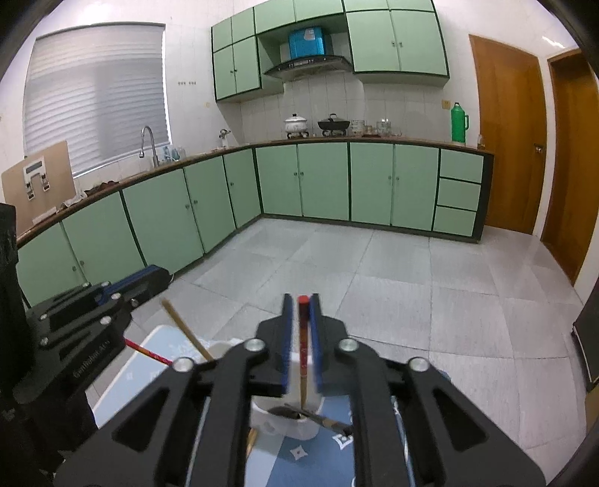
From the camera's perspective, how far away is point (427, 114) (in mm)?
1683

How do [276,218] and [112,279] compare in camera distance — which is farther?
[276,218]

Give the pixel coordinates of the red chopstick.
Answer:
(303, 336)

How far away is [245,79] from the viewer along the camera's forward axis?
1841mm

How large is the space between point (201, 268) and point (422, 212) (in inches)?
70.62

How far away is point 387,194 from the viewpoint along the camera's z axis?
68.75 inches

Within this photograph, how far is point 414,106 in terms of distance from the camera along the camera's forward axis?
1.70 meters

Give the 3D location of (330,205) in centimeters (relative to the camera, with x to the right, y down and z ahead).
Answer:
(27.0, -35.0, 203.3)

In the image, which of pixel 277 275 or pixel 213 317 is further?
pixel 277 275

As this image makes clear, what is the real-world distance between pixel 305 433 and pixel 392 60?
2093mm

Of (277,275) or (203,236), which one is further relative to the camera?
(203,236)

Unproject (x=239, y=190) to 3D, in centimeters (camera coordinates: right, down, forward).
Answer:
(-56.0, -49.3, 201.0)

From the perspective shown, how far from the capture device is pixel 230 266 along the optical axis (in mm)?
1623

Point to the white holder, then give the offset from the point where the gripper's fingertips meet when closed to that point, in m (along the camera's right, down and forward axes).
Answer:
[299, 423], offset (-0.002, 0.139, 0.046)

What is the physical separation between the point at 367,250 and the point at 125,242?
1663 millimetres

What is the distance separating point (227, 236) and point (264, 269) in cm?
61.8

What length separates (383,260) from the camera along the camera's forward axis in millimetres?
1514

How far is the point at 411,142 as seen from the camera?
1457 millimetres

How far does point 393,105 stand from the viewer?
179.5 cm
